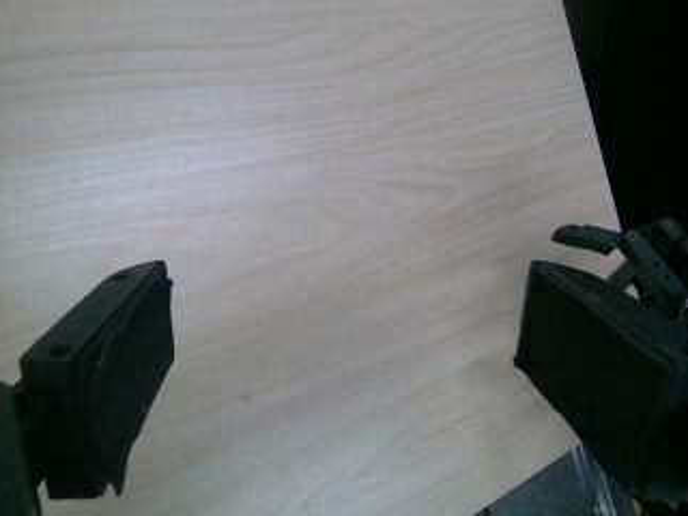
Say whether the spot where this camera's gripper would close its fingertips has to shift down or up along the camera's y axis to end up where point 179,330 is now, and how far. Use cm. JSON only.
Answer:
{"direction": "down", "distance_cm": 3.5}

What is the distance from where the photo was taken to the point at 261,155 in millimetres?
298

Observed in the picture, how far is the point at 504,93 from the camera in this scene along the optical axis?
41.5 centimetres

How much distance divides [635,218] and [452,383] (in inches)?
11.15

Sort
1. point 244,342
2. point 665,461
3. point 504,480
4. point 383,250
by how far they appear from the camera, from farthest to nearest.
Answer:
1. point 504,480
2. point 383,250
3. point 244,342
4. point 665,461

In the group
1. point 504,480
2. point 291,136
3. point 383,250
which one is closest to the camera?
point 291,136

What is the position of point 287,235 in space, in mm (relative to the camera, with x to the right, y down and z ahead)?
(-38, -15, 303)

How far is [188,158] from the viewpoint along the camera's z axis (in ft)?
0.901

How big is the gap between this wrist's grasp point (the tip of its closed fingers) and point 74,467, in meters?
0.067

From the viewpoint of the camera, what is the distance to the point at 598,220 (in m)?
0.468

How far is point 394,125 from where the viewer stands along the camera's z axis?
1.163ft

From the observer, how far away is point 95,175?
0.247 meters

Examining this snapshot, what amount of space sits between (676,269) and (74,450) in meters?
0.365

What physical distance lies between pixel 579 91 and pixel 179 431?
1.503ft

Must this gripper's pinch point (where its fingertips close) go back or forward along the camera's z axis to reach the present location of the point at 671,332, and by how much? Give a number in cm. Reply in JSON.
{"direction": "back", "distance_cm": 3.9}

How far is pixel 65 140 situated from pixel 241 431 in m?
0.195

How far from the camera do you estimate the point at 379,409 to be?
328 mm

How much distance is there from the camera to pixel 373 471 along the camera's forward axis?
1.054 ft

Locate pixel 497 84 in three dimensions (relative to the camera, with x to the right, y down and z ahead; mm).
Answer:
(130, -148, 412)

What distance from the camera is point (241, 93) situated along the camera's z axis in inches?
11.61

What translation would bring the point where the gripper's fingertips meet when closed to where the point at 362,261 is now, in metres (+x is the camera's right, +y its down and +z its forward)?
(0.013, -0.005, 0.217)

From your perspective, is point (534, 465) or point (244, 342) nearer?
point (244, 342)

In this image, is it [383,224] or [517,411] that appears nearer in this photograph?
[383,224]

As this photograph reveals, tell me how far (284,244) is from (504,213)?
202mm

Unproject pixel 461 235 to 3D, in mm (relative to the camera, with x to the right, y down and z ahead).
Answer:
(91, -18, 379)

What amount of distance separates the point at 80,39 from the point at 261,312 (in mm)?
189

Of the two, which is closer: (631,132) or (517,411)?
(517,411)
